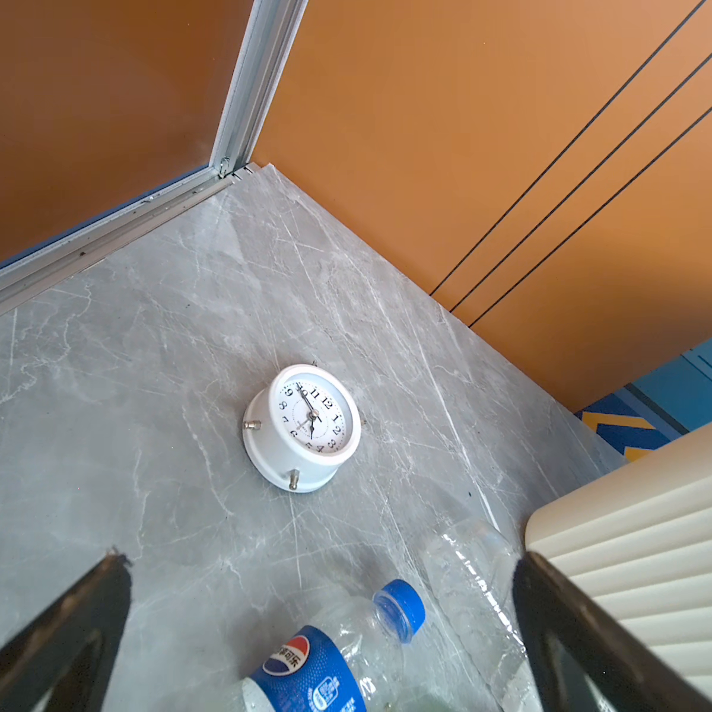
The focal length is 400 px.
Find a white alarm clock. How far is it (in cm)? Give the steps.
Position in the image: (299, 419)
Edge pixels: (259, 471), (343, 387)
Size in the image = √((343 - 259)² + (471 - 387)²) = 119 px
Actual size ≈ 9.2 cm
Distance from the camera = focal length · actual size / size in the image = 400 · 9.2 / 119 = 30.9 cm
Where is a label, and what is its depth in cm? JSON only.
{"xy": [304, 678], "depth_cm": 20.1}
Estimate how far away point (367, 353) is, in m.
0.44
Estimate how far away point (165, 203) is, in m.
0.47
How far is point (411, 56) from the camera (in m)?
0.44
